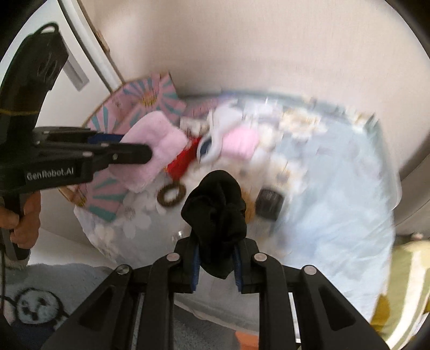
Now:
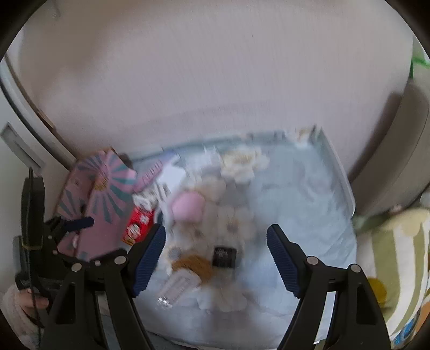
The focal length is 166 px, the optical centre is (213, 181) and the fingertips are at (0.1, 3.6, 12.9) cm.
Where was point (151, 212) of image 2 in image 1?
[197, 139]
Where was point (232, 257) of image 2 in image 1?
[279, 205]
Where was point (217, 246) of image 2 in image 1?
[265, 188]
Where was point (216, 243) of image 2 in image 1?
[263, 186]
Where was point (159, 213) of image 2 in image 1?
[205, 142]
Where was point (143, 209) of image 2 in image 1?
[189, 133]
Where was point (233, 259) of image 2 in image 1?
[278, 208]
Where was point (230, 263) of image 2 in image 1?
[275, 210]
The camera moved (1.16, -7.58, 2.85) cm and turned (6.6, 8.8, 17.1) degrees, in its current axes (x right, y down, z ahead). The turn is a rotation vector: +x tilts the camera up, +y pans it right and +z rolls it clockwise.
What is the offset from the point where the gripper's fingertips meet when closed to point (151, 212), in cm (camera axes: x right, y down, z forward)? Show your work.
Same point in image 1: (197, 139)
Lens distortion: too large to triangulate
Depth by eye: about 26.2 cm
Right of the camera: about -10.5 cm
Down from the camera: about 5.3 cm
Offset = (right, down, depth) - fingertips = (-10.5, 5.3, 26.2) - (0.1, 3.6, 12.9) = (-10.6, 1.7, 13.3) cm
Would closing now pinch that exact spot? no
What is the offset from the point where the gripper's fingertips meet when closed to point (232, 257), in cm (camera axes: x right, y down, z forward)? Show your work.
Same point in image 1: (279, 205)
Lens distortion: too large to triangulate
Depth by eye: about 20.8 cm
Right of the camera: about 2.6 cm
Down from the camera: about 10.4 cm
Offset = (right, down, depth) - fingertips = (2.6, 10.4, 20.8) - (0.1, 3.6, 12.9) = (2.5, 6.8, 7.9) cm
Would closing now pinch that exact spot? no
